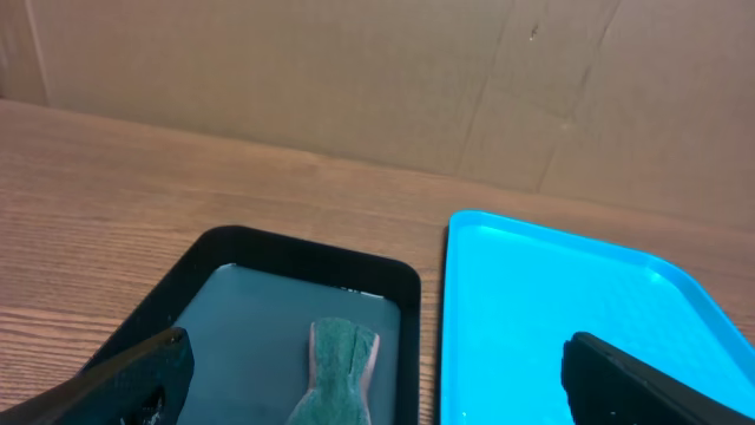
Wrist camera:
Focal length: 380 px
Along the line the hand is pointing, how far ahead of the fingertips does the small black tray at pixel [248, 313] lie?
16.4 cm.
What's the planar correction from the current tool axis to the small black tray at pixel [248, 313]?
10.3 cm left; 13.0 cm down.
